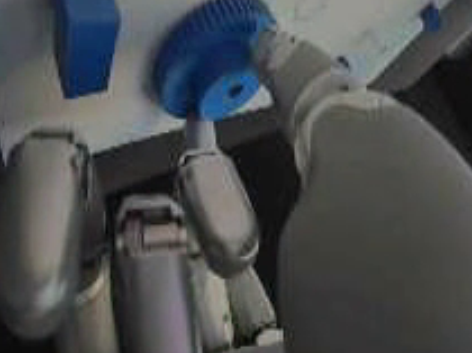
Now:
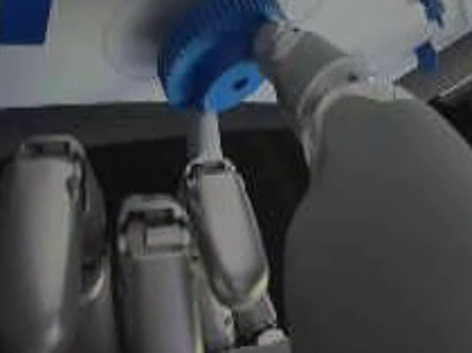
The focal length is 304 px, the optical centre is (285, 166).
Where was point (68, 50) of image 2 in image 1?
[111, 95]
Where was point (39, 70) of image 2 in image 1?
[84, 121]
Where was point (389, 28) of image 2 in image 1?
out of view
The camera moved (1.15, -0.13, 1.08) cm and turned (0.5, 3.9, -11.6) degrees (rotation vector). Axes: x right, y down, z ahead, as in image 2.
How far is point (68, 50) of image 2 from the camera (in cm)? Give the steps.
Match in image 1: (111, 95)
Lens distortion: too large to triangulate
Depth ≈ 10.2 cm
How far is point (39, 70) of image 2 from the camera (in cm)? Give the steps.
Match in image 1: (84, 121)
Lens distortion: too large to triangulate
Depth ≈ 10.1 cm
